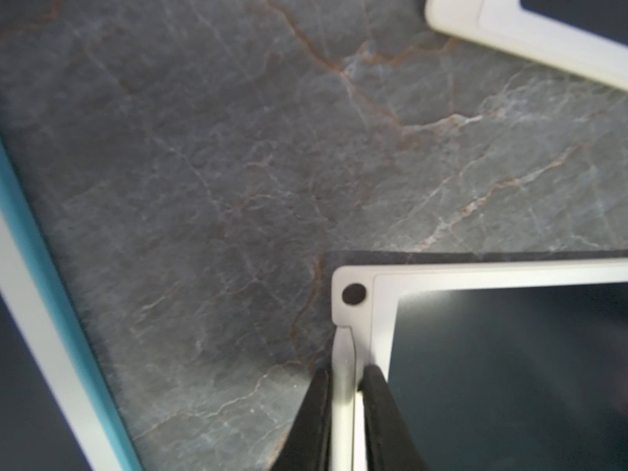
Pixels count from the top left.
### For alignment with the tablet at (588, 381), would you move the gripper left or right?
Right.

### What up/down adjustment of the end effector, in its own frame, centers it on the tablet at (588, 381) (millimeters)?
13 mm down.

